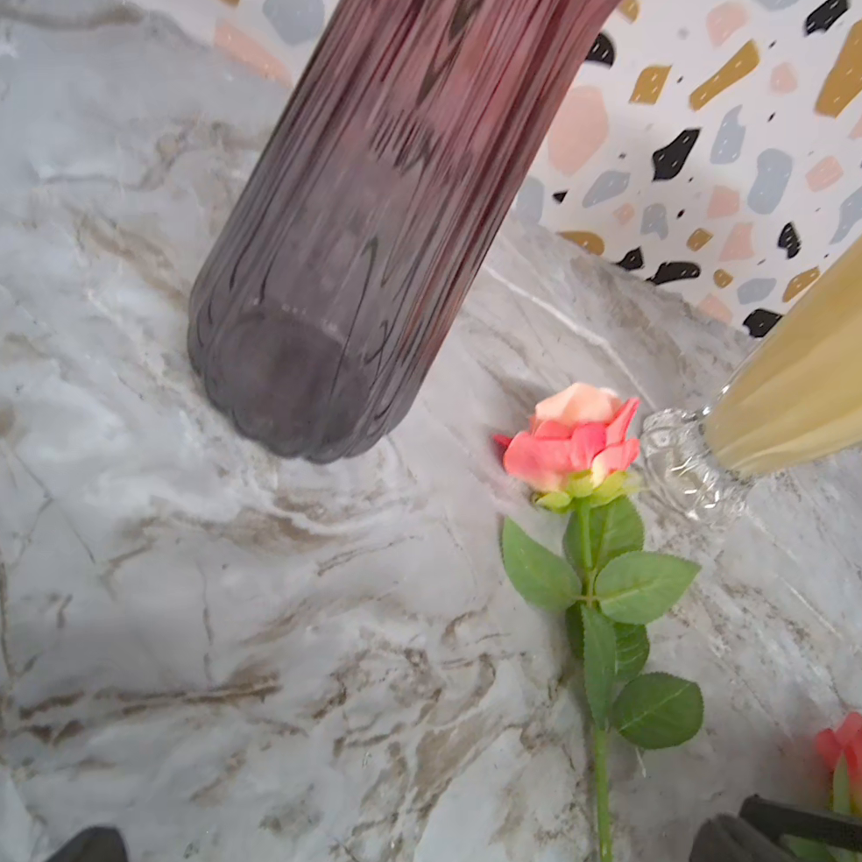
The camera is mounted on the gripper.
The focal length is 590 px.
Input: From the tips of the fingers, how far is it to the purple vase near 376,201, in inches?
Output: 6.5 inches
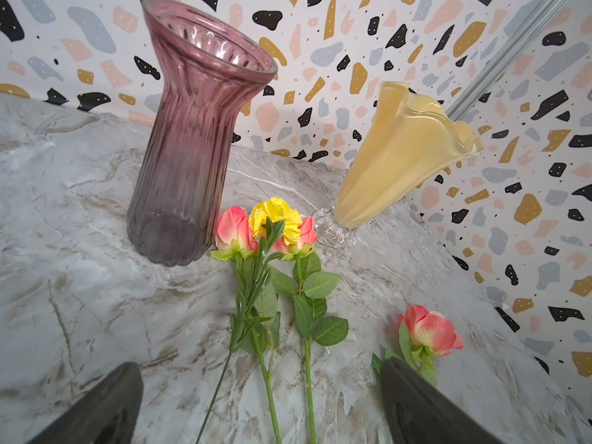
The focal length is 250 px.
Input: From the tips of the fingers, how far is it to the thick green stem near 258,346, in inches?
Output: 7.1 inches
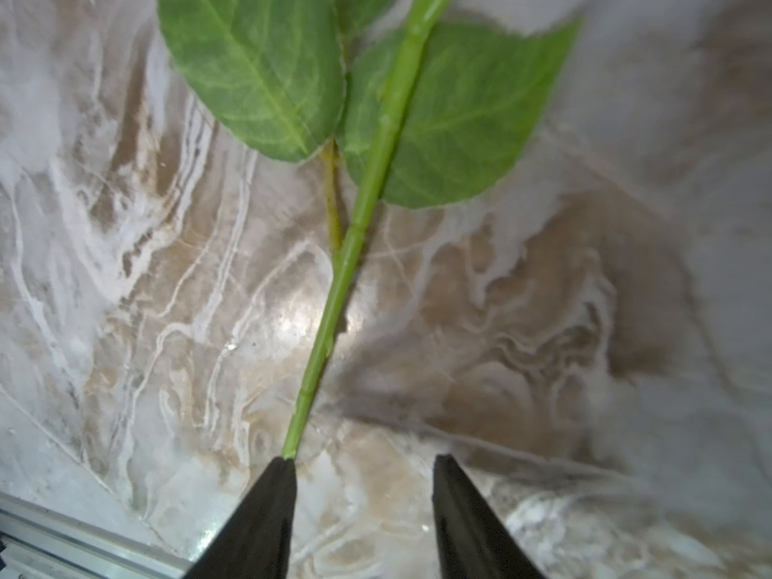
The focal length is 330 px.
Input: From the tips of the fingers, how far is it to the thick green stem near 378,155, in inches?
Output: 3.2 inches
